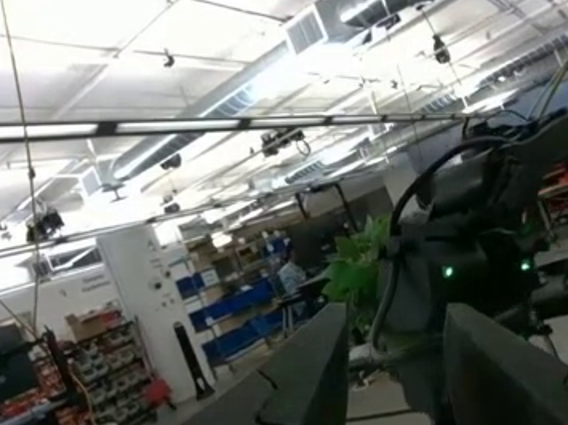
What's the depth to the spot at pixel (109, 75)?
4.02 m

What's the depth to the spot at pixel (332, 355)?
0.08 m

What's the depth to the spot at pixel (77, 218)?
5.39 m

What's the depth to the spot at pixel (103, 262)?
5.47 m

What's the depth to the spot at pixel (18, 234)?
5.20 m

